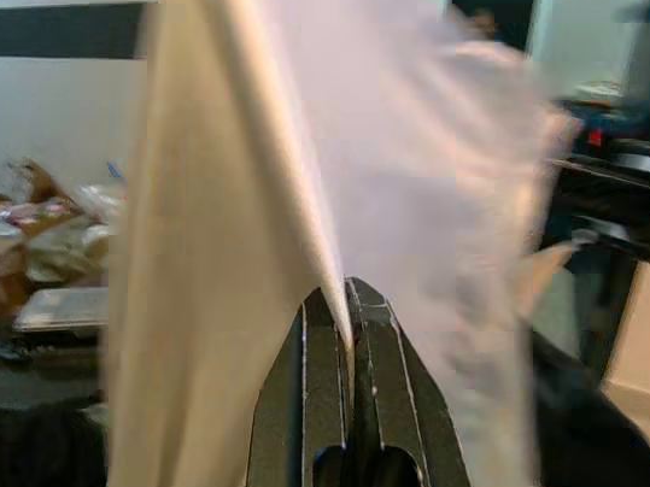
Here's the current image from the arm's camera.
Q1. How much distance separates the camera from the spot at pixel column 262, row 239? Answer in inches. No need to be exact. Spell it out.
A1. Four inches.

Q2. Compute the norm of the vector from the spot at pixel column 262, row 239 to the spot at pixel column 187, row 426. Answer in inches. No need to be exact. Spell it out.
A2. Two inches.

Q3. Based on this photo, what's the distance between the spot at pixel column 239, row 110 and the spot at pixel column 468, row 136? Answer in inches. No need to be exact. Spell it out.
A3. Four inches.

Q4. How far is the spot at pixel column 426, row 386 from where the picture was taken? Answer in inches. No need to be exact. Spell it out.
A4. Three inches.

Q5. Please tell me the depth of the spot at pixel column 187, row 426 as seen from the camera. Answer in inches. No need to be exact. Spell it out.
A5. Five inches.

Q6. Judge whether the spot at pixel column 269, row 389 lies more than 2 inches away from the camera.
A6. Yes.

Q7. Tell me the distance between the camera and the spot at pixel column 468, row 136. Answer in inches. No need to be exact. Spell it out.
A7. Seven inches.

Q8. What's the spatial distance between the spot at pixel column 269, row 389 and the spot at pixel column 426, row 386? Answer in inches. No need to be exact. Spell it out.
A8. One inch.

